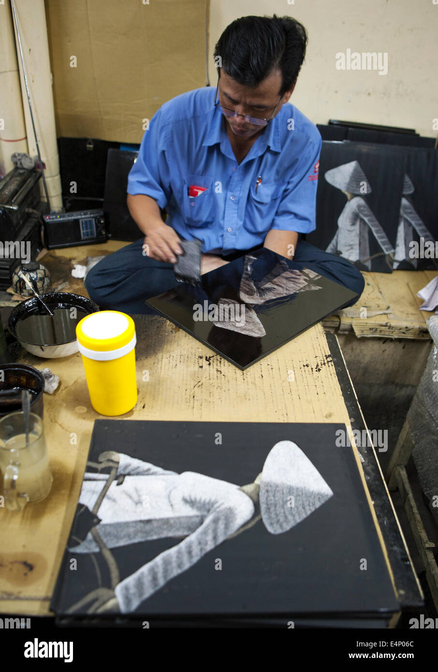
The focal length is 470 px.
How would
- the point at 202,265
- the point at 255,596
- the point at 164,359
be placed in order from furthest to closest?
the point at 202,265 → the point at 164,359 → the point at 255,596

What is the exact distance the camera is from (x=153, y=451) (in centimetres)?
96

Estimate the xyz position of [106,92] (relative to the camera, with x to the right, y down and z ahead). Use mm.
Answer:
(-549, -1191, 2318)

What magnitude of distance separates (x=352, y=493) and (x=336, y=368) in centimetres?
41

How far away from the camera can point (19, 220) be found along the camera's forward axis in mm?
2086

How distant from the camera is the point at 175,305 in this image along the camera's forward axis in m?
1.36

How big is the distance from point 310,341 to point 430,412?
1.98 ft

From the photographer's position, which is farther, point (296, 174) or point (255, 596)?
point (296, 174)

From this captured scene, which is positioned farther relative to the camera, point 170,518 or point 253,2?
point 253,2

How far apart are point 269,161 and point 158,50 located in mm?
923

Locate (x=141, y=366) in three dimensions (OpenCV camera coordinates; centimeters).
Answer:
(-19, 8, 119)

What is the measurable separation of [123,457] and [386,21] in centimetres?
237

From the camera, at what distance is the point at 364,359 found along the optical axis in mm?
2141

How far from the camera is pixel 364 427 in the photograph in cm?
107

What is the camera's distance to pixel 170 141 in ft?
5.77

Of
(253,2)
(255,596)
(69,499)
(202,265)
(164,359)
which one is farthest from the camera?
(253,2)

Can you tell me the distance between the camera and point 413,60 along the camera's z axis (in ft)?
7.65

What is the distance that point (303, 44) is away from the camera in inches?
57.1

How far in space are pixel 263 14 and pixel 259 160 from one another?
945mm

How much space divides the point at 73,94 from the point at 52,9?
34 cm

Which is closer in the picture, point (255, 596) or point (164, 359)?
point (255, 596)

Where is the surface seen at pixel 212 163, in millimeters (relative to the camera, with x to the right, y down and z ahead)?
(-24, -646, 1781)

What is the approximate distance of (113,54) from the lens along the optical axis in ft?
7.29
